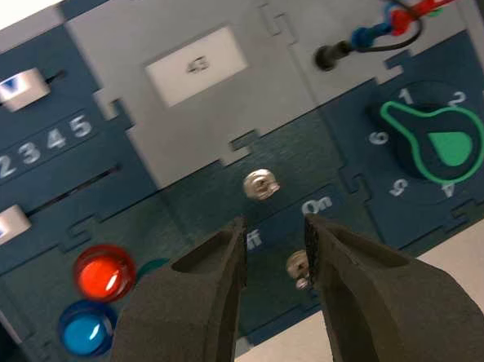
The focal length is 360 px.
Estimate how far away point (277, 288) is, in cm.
20.7
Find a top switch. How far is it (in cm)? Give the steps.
Position in the image: (21, 89)
Endpoints: (14, 76), (28, 104)
Apparent size = sqrt((28 - 14)^2 + (104 - 76)^2) = 31 px
Physical size ≈ 1.4 cm
Depth = focal length * physical size / apparent size = 360 * 1.4 / 31 = 16.3 cm
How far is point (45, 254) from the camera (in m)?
0.190
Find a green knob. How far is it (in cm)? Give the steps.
Position in the image: (442, 133)
Endpoints: (429, 179), (435, 110)
Apparent size = sqrt((435 - 429)^2 + (179 - 110)^2) = 69 px
Physical size ≈ 3.7 cm
Depth = focal length * physical size / apparent size = 360 * 3.7 / 69 = 19.3 cm
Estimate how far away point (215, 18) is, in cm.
18.7
